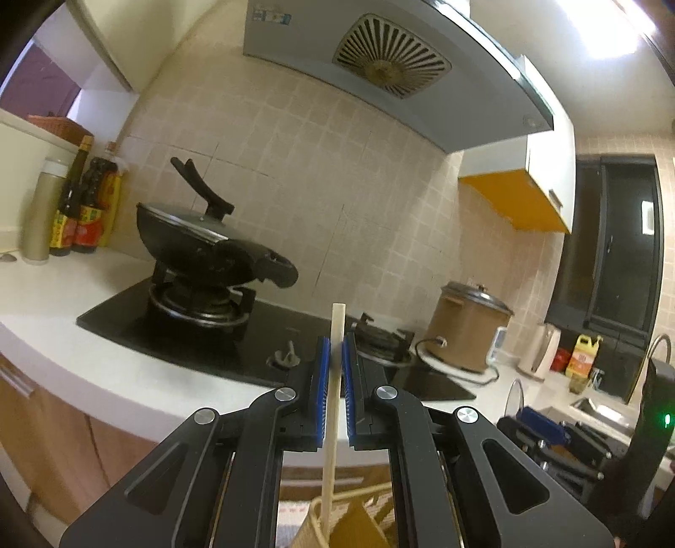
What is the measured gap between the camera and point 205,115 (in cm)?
61.1

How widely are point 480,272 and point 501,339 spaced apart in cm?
49.9

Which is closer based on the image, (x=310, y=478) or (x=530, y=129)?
(x=310, y=478)

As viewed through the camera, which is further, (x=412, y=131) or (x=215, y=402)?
(x=412, y=131)

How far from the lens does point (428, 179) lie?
90.5cm

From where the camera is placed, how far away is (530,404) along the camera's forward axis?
501mm

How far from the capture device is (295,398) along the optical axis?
0.269 feet

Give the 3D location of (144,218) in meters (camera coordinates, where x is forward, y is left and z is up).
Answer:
(0.323, 0.308, 0.098)

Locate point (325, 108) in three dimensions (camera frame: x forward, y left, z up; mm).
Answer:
(731, 37, 571)

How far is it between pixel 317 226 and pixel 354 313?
32.4cm

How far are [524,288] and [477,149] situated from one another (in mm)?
705

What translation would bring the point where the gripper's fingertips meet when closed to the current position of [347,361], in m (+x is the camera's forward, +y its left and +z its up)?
(-0.025, -0.005, 0.000)

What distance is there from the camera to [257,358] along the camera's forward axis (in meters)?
0.360

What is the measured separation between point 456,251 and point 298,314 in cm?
71.9

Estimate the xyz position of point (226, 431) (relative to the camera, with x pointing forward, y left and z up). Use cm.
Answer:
(6.3, 3.3, -4.5)

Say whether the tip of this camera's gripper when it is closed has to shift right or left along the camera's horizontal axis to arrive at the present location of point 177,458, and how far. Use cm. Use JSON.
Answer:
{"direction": "left", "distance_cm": 4.4}

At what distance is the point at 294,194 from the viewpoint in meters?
0.759

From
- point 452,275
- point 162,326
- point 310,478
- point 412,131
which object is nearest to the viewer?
point 310,478

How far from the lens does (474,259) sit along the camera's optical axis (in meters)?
1.059

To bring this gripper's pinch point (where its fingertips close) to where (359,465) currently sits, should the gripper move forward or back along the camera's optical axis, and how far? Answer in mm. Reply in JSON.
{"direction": "forward", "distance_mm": 126}

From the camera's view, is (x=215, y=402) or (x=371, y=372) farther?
(x=215, y=402)

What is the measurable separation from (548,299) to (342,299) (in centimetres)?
114.7

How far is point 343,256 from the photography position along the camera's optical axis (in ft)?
2.780

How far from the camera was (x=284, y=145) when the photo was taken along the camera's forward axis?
2.352ft

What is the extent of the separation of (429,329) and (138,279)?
0.838 m

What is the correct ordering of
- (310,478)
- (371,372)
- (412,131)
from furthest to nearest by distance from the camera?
(412,131), (310,478), (371,372)

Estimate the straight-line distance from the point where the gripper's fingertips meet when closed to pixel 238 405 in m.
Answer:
0.180
